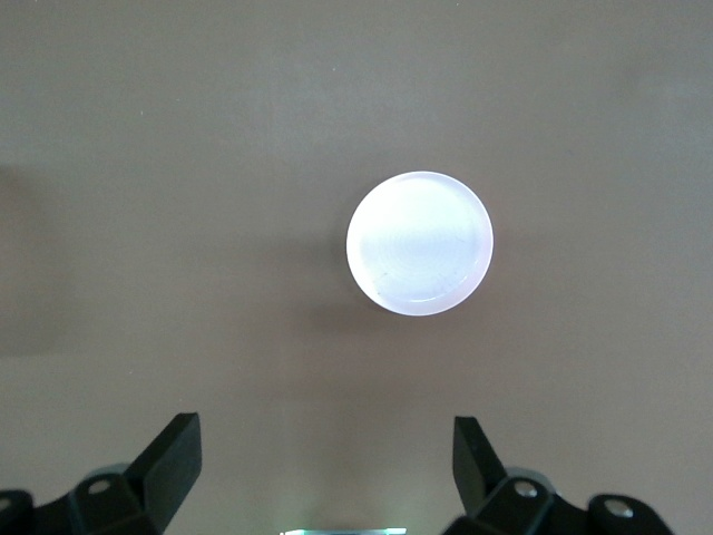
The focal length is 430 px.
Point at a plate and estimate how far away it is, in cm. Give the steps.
Position in the image: (419, 234)
Endpoints: (347, 244), (492, 244)
Size in the image = 492 - 347 = 145 px
True size: about 18.6 cm
Distance from the camera = focal length * true size / size in the image = 430 * 18.6 / 145 = 55.2 cm
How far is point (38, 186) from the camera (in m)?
0.546
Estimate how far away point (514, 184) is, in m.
0.545
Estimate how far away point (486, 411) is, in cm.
61.9
